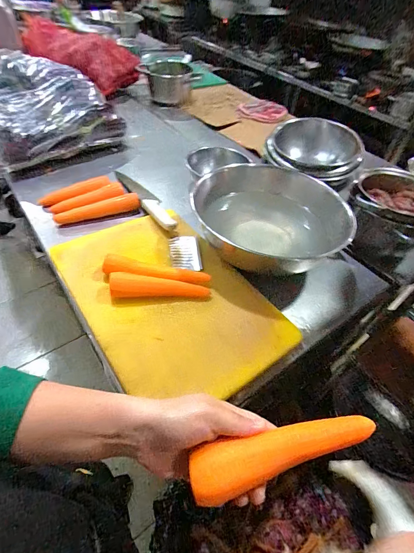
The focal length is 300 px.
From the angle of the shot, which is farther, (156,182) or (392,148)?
(392,148)

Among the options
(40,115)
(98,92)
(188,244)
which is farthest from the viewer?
(98,92)

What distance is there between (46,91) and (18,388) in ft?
3.104

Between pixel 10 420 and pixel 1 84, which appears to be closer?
pixel 10 420

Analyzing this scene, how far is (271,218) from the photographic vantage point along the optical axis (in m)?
0.720

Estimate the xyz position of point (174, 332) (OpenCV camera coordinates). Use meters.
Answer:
(-0.056, 0.098, 0.516)

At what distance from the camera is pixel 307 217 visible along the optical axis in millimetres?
697

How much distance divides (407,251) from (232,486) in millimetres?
737

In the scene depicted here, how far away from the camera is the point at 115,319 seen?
524 mm

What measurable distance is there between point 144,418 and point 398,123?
9.046 ft

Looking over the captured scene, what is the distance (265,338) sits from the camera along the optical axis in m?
0.522

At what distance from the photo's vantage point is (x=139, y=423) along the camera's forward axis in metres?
0.260

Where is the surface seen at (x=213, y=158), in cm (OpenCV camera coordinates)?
(1.8, -35.3, 89.0)

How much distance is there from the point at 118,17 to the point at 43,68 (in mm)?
1276

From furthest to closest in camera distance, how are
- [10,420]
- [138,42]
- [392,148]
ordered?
1. [392,148]
2. [138,42]
3. [10,420]

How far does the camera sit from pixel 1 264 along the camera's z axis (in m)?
1.767

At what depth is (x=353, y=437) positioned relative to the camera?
0.256 metres

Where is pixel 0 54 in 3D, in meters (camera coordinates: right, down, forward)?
(-0.627, -0.674, 0.902)

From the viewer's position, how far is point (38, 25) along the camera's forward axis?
1.358 m

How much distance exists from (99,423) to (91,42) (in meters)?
1.514

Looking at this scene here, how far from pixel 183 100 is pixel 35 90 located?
0.723 metres

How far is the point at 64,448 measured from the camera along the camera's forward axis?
0.267 meters
